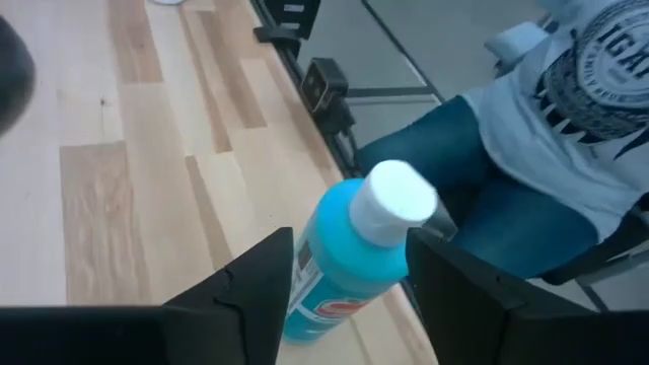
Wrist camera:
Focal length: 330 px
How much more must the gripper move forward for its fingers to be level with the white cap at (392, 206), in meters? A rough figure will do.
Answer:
roughly 0.01 m
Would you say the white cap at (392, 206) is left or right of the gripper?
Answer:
right
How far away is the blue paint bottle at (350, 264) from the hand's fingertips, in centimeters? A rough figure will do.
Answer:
roughly 2 cm
